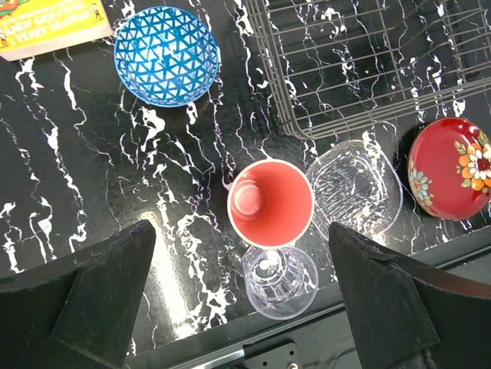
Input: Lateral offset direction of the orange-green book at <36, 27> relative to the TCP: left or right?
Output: Left.
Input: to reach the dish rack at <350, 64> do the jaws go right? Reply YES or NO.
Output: YES.
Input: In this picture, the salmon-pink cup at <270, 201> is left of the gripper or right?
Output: Right.
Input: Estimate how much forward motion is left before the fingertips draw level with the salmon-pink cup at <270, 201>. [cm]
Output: 16.8 centimeters.
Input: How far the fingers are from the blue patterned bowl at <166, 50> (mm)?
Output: 327 millimeters.
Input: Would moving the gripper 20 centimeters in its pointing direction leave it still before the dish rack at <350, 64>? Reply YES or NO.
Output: YES.
